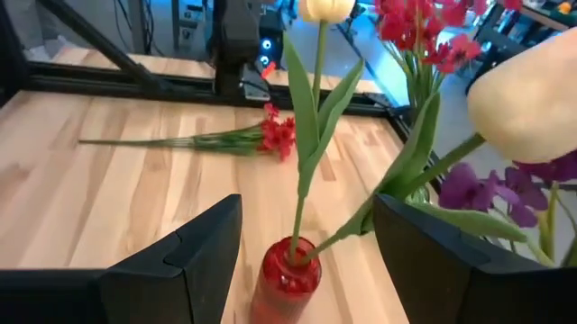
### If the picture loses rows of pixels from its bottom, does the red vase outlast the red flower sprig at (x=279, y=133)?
no

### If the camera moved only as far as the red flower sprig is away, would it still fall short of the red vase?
no

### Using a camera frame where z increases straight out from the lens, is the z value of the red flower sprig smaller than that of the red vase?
no

